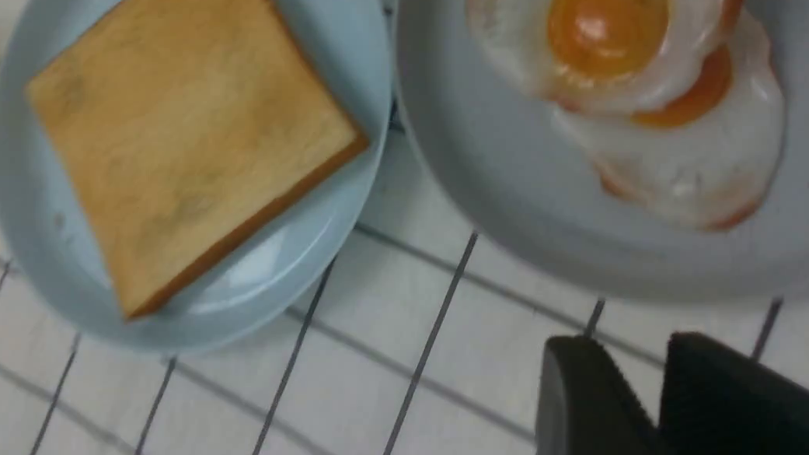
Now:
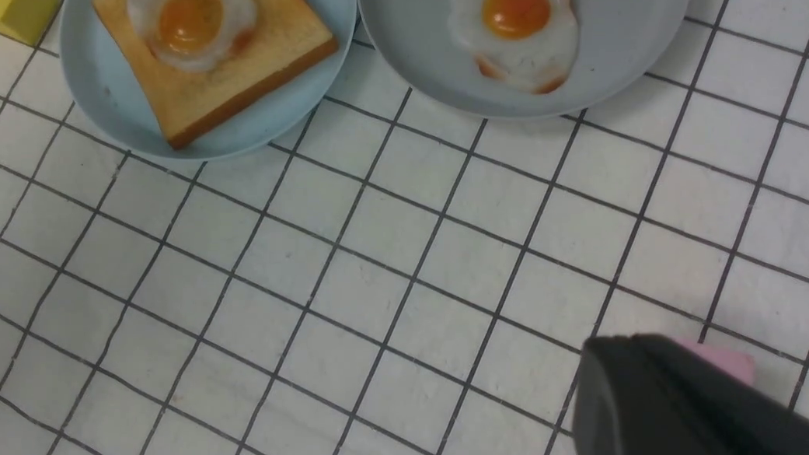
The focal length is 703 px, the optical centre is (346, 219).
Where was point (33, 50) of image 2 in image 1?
out of view
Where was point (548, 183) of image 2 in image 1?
hidden
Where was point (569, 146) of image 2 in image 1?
[768, 329]
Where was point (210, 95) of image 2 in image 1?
[181, 240]
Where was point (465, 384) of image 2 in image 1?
out of view
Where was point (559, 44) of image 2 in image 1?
[750, 139]
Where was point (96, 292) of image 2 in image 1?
out of view
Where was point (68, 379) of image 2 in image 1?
out of view
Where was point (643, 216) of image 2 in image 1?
out of view
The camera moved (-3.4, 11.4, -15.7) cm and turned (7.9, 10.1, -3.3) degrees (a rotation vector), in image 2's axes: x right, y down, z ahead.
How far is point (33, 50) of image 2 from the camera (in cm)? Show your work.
Match in image 1: out of view, so can't triangulate
Depth by eye ≈ 46.8 cm
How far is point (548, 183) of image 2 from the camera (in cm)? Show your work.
Match in image 1: hidden, so can't triangulate
Depth by eye ≈ 39.0 cm
